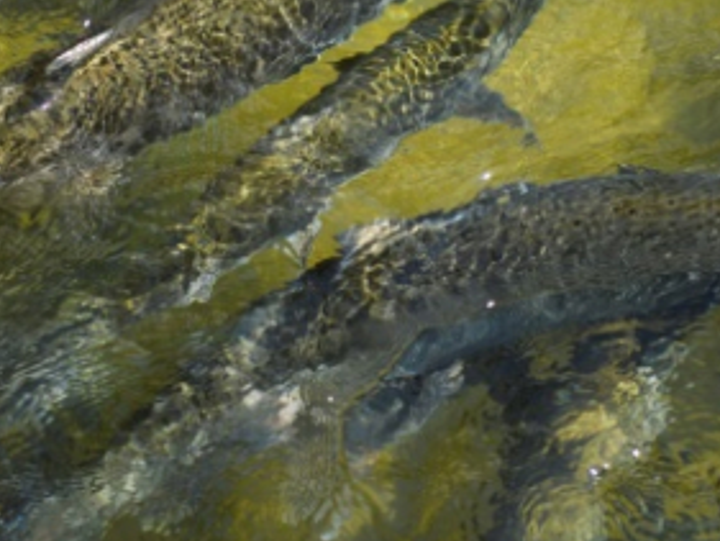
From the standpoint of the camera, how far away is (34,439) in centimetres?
452

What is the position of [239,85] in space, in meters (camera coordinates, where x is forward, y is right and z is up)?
(5.76, -0.47, 0.73)

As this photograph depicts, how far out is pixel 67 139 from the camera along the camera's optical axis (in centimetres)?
537

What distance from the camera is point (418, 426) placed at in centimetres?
459

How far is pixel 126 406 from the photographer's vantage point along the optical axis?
462 centimetres

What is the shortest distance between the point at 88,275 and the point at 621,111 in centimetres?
224

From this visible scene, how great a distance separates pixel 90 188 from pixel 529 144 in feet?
5.52

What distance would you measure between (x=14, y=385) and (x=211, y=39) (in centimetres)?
170

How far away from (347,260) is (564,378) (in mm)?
809

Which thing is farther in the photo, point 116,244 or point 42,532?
point 116,244

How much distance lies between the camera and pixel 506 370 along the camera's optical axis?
15.3 ft

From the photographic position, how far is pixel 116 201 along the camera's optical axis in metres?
5.36

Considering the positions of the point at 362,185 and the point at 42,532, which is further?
the point at 362,185

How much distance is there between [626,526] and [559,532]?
8.3 inches

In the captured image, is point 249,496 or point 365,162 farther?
point 365,162

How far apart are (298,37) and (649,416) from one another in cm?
227

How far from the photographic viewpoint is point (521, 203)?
4.76 m

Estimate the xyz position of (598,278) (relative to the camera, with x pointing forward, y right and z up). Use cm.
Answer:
(462, 76, -2)

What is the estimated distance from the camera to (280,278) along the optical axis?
16.9ft

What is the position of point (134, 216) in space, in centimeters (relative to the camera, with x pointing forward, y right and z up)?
(532, -81, 20)

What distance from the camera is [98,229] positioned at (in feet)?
17.3
